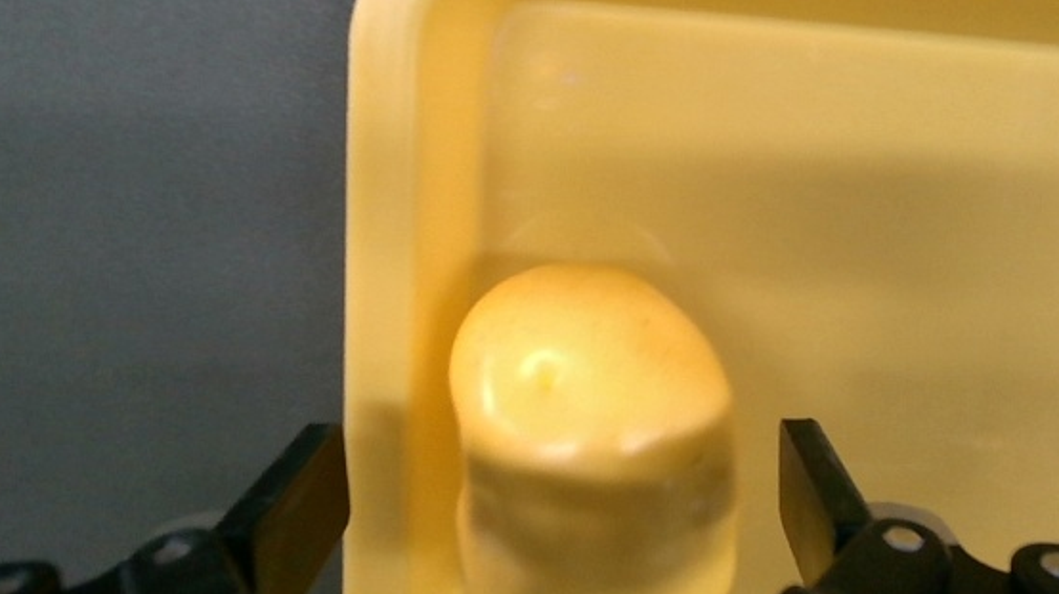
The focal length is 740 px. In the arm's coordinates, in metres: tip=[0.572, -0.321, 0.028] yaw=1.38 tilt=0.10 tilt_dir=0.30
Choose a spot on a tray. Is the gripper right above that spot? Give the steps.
Tray: at (874, 199)
Spot straight below the gripper: (565, 469)
Gap right in the picture ≈ 0.079 m
Gap up in the picture ≈ 0.053 m
Picture right, in the arm's axes = (cos(yaw), sin(yaw)) = (cos(1.38), sin(1.38)) = (0.190, 0.982)
Picture up, in the arm's axes = (-sin(yaw), cos(yaw)) = (-0.982, 0.190)
Move = gap right * picture right + gap up * picture up = 0.079 * (0.190, 0.982) + 0.053 * (-0.982, 0.190) = (-0.037, 0.088) m
Target = tip + move = (0.572, -0.321) + (-0.037, 0.088) = (0.535, -0.233) m
Length of the move = sqrt((-0.037)^2 + 0.088^2) = 0.095 m
Lined up (within 0.02 m)? 0.095 >= 0.02, so no
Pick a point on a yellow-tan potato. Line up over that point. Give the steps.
Yellow-tan potato: at (589, 430)
Spot straight below the gripper: (565, 469)
Gap right in the picture ≈ 0.005 m
Gap up in the picture ≈ 0.016 m
Picture right, in the arm's axes = (cos(yaw), sin(yaw)) = (cos(1.38), sin(1.38)) = (0.190, 0.982)
Picture up, in the arm's axes = (-sin(yaw), cos(yaw)) = (-0.982, 0.190)
Move = gap right * picture right + gap up * picture up = 0.005 * (0.190, 0.982) + 0.016 * (-0.982, 0.190) = (-0.015, 0.008) m
Target = tip + move = (0.572, -0.321) + (-0.015, 0.008) = (0.557, -0.313) m
Length of the move = sqrt((-0.015)^2 + 0.008^2) = 0.017 m
Lined up before the move (within 0.02 m)? 0.017 < 0.02, so yes
